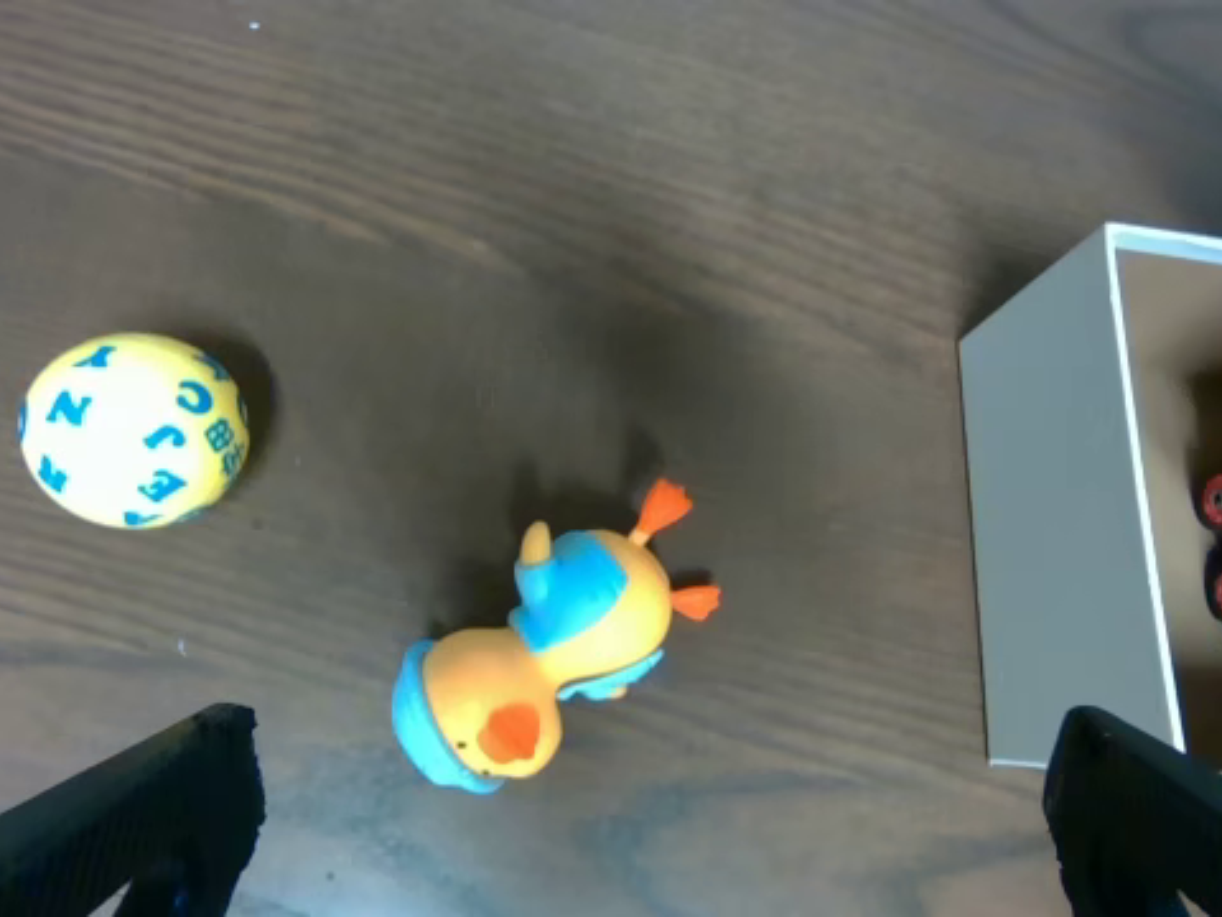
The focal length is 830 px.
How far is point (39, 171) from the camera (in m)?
0.331
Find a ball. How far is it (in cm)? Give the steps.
Location: (136, 441)
Edge pixels: (133, 334), (133, 526)
Apparent size = 526 - 334 = 192 px
Real size ≈ 6.1 cm
Distance from the camera = focal length × real size / apparent size = 830 × 6.1 / 192 = 26.4 cm
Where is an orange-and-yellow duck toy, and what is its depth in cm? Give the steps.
Location: (487, 678)
Edge pixels: (413, 762), (691, 504)
Apparent size = √((691 - 413)² + (762 - 504)²) = 379 px
Real size ≈ 12.4 cm
Distance from the camera = focal length × real size / apparent size = 830 × 12.4 / 379 = 27.2 cm
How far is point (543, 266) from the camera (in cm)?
35.9
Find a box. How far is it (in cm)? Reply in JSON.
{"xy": [1182, 342], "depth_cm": 36.8}
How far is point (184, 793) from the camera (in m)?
0.081
